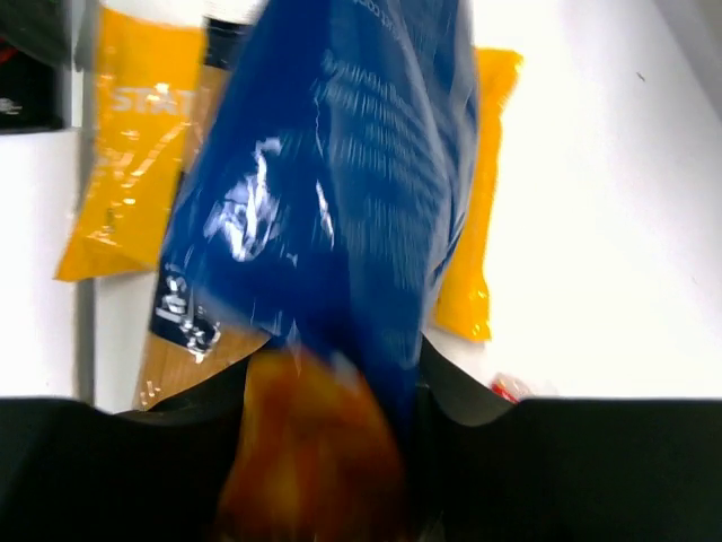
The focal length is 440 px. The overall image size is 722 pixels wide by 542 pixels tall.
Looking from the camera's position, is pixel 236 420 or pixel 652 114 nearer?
pixel 236 420

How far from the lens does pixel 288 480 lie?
7.1 cm

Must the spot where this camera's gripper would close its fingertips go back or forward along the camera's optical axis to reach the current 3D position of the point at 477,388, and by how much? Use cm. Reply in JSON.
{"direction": "back", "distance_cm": 6.2}

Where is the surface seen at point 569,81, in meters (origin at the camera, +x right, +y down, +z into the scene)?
(0.135, -0.127, 0.300)

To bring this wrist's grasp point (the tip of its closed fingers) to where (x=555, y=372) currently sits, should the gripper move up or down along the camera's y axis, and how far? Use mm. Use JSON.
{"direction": "down", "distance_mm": 50}

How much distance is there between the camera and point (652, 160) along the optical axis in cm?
29.3

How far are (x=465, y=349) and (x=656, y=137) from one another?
0.191m

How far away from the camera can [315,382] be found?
7.2cm

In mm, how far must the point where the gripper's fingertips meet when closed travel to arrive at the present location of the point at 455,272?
139

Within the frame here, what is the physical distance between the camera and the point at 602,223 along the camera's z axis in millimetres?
294

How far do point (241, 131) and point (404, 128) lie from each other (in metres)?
0.028

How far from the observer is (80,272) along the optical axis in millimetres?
288

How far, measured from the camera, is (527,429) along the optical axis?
3.2cm

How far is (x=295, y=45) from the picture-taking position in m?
0.070

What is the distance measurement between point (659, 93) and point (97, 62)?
38.4 cm

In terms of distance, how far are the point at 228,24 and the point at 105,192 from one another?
0.130 m

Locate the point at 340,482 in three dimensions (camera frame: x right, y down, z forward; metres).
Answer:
(-0.005, 0.036, 0.073)

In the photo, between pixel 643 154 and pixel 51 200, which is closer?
pixel 643 154

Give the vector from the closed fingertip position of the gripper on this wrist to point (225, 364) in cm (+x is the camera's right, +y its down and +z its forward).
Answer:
(-8.5, 4.1, 12.6)

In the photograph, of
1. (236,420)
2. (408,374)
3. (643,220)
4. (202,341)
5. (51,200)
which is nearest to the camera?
(236,420)

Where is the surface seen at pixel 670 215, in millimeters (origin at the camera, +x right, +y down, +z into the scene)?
(198, -35, 290)

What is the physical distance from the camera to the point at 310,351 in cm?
7.2

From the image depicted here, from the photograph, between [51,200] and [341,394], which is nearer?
[341,394]

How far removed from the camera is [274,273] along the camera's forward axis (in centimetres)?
7.0

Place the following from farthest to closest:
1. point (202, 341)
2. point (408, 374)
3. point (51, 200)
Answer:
point (51, 200)
point (202, 341)
point (408, 374)

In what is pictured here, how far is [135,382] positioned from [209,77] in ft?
0.720
